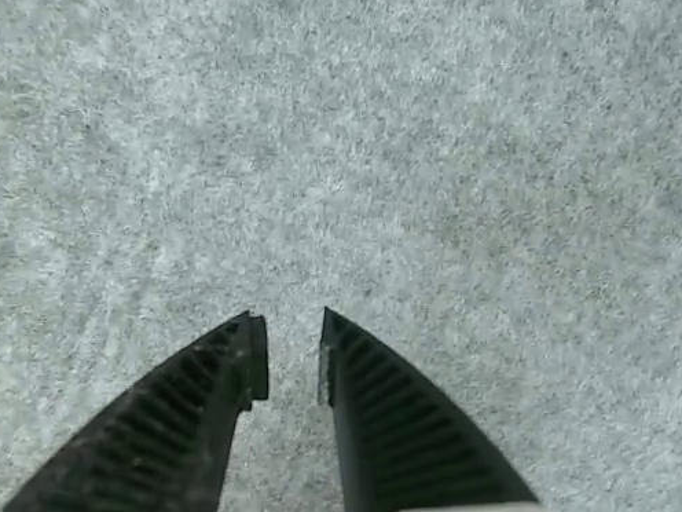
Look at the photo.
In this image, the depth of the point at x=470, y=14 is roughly 0.20 metres.
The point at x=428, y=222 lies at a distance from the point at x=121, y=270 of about 0.10 metres.
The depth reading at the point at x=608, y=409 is 0.25 metres.
